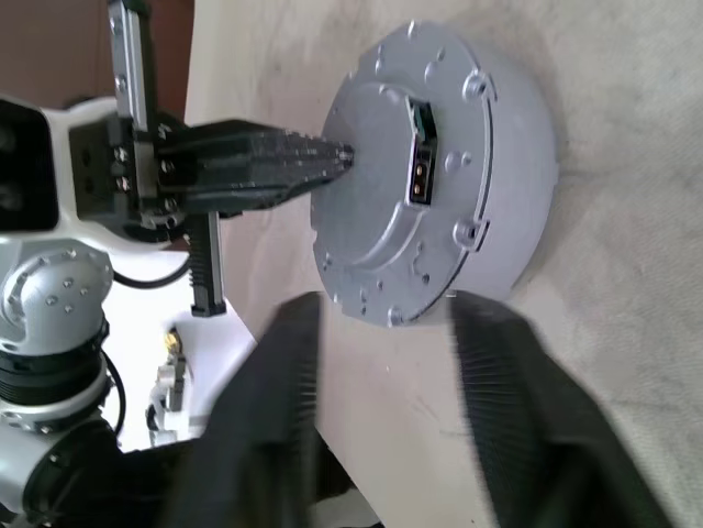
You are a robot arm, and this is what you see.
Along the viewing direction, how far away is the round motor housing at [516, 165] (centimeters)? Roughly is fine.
11 cm
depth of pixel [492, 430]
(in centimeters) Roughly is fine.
7 cm
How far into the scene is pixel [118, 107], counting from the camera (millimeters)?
151 mm
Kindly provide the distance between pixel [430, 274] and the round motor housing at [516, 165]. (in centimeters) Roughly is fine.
4 cm
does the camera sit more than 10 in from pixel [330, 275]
no
